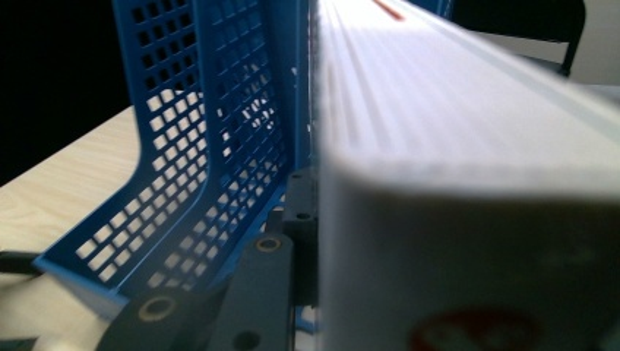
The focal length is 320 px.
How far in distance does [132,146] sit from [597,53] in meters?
1.582

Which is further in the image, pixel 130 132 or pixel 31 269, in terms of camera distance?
pixel 130 132

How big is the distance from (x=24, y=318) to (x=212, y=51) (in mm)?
307

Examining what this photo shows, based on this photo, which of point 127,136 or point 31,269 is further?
point 127,136

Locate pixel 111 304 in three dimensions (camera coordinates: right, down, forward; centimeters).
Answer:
(-13.4, 8.8, 21.3)

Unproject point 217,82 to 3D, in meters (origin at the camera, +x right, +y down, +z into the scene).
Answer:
(-0.075, -0.075, 0.258)

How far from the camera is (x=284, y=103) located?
0.359 metres

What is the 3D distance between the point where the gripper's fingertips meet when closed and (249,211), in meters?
0.247

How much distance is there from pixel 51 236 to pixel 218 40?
0.319m

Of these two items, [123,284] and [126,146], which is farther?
[126,146]

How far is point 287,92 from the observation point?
0.352 meters

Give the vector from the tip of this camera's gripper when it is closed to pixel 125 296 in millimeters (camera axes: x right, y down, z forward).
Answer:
(-137, 78, 107)

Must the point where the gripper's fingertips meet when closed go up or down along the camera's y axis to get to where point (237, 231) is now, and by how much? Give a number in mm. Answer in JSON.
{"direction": "down", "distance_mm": 52}

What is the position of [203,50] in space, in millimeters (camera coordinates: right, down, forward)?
(-79, -94, 238)

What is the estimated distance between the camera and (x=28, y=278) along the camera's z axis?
1.100ft

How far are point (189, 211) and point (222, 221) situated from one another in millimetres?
57

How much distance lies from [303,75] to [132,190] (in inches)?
7.99

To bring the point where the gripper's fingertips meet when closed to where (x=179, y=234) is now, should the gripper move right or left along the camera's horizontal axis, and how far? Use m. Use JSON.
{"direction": "left", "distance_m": 0.113}

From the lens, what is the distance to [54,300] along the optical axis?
31.1 centimetres

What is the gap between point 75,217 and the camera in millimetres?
401

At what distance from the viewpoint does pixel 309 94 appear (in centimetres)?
22.3

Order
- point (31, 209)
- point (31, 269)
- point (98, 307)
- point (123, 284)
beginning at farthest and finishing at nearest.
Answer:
point (31, 209)
point (31, 269)
point (98, 307)
point (123, 284)

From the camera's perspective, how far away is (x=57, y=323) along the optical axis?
291 mm

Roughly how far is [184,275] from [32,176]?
390 millimetres

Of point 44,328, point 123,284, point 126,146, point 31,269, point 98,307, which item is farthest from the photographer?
point 126,146

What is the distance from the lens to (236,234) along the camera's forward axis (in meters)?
0.330

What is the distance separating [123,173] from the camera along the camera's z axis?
46.2 centimetres
